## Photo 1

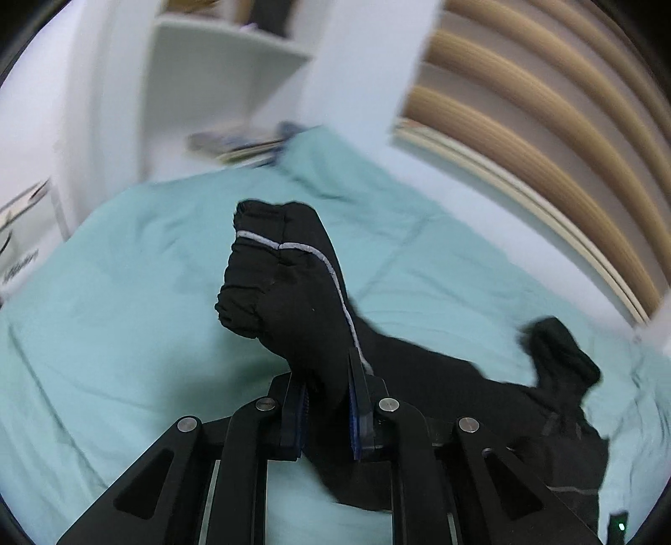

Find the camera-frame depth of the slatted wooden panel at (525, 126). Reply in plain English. 44.8cm or so.
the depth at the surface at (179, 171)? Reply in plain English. Looks like 58.6cm.
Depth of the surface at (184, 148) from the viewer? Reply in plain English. About 60.2cm.
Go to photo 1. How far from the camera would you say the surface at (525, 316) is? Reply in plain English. Somewhere near 54.1cm.
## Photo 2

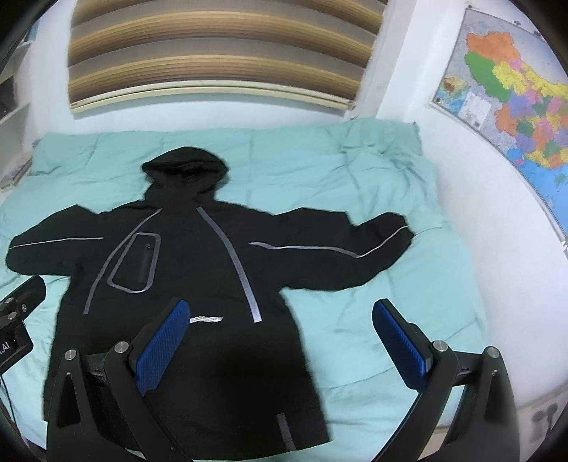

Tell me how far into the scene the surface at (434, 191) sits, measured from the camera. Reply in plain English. I'd say 62.4cm.
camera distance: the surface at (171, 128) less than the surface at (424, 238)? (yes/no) No
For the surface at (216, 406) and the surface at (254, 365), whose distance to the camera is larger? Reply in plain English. The surface at (254, 365) is further.
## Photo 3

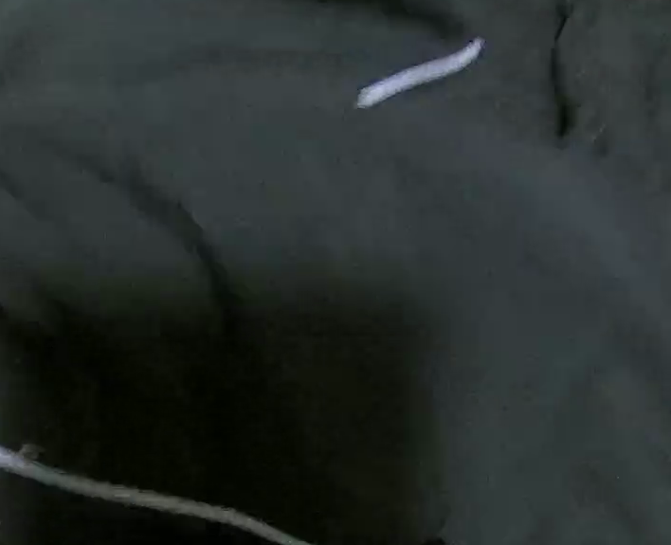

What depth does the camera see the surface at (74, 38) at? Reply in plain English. Maybe 15.8cm.
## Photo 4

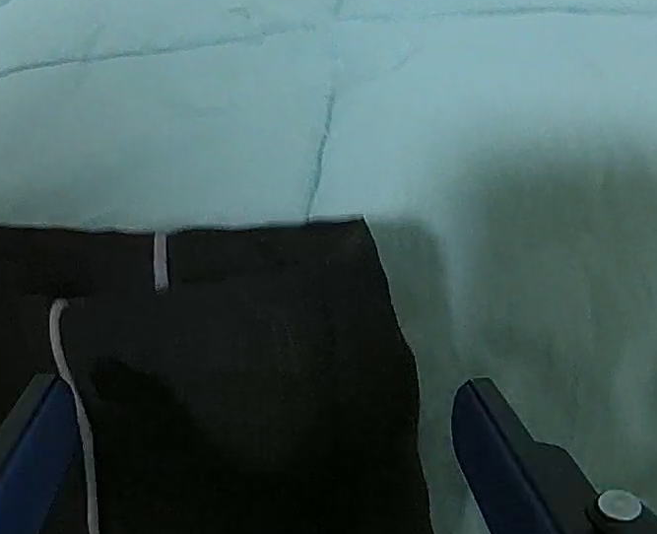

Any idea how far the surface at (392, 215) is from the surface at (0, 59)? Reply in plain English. I'd say 23.0cm.
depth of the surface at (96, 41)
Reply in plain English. 25.8cm, roughly.
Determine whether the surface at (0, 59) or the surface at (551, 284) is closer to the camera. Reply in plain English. Closer: the surface at (551, 284)
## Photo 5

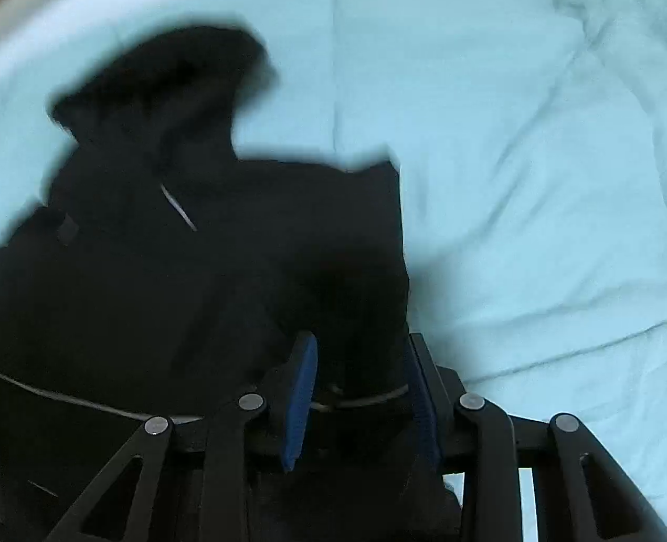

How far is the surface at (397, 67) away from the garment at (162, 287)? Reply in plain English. That's roughly 31.1cm.
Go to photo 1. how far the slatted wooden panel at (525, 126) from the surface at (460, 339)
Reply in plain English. Just about 60.3cm.
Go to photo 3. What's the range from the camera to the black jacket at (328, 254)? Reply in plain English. I'd estimate 13.9cm.
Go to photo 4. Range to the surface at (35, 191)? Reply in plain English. 25.2cm from the camera.
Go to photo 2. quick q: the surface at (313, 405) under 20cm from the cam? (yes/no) No
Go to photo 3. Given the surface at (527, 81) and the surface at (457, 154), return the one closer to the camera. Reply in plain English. Looks like the surface at (457, 154).
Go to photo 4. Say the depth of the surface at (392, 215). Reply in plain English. That's 20.5cm.
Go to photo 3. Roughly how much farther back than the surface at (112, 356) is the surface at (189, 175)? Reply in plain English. 2.3cm.
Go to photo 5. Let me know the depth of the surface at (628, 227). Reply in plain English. It's 19.0cm away.
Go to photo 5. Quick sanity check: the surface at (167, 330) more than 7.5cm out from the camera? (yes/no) Yes
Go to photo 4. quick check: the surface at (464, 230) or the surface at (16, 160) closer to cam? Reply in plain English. Should be the surface at (464, 230).
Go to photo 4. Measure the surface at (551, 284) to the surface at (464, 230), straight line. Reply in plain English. Looks like 3.4cm.
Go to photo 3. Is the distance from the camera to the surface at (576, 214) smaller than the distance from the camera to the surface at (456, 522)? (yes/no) No
